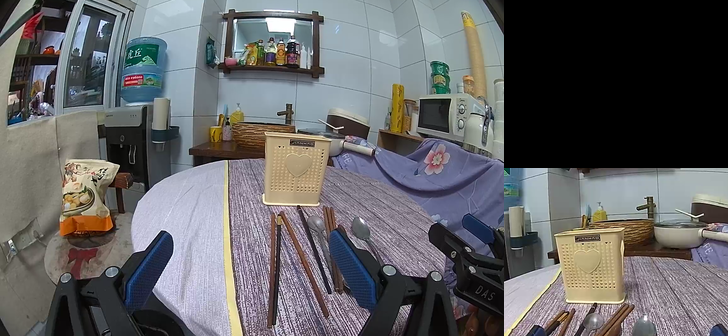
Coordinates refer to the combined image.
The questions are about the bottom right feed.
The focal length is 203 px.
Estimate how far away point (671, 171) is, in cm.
125.7
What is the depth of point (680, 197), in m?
1.29
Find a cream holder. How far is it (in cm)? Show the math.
Position in the image: (591, 265)
Endpoints: (561, 266), (623, 265)
Size in pixels = sqrt((623 - 561)^2 + (266 - 265)^2) = 62 px
True size: about 13.3 cm
Distance from the camera = focal length * true size / size in pixels = 203 * 13.3 / 62 = 43.5 cm
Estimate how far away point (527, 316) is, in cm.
37.6
